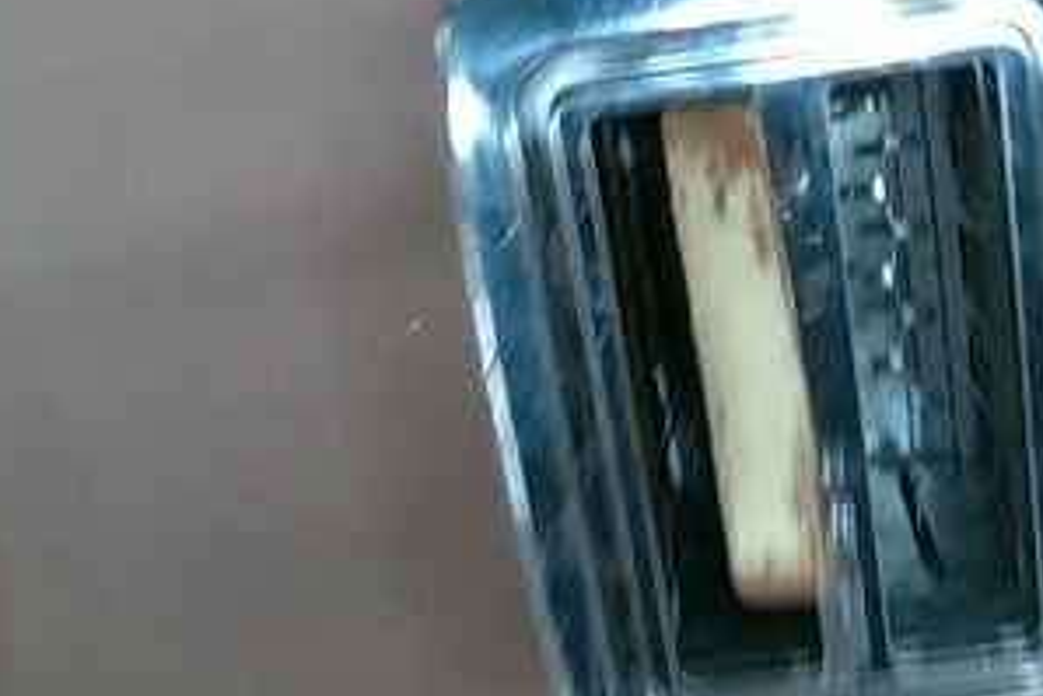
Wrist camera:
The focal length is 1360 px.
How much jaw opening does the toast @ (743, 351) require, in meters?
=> 0.022
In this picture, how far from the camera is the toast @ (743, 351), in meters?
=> 0.295
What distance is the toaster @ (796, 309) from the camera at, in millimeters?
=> 297
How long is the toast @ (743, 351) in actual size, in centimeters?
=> 11.5
